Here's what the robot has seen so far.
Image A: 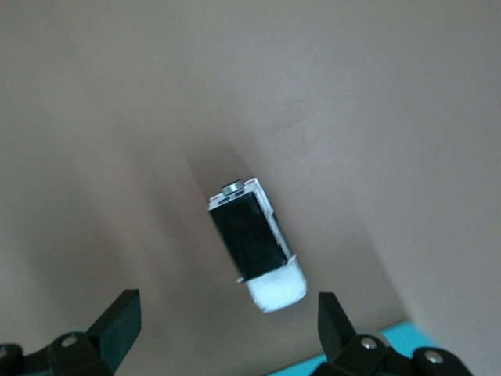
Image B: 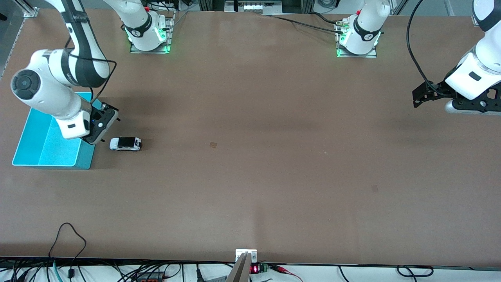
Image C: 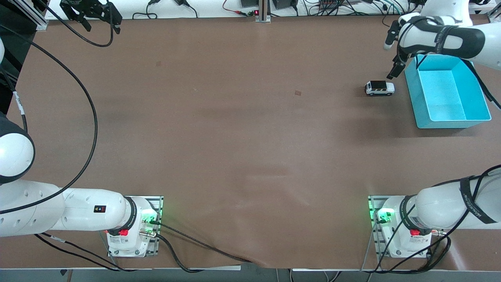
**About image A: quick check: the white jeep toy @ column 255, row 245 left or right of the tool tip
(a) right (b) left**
(a) right

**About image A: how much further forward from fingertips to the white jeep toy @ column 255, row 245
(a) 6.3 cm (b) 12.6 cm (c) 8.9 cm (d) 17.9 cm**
(c) 8.9 cm

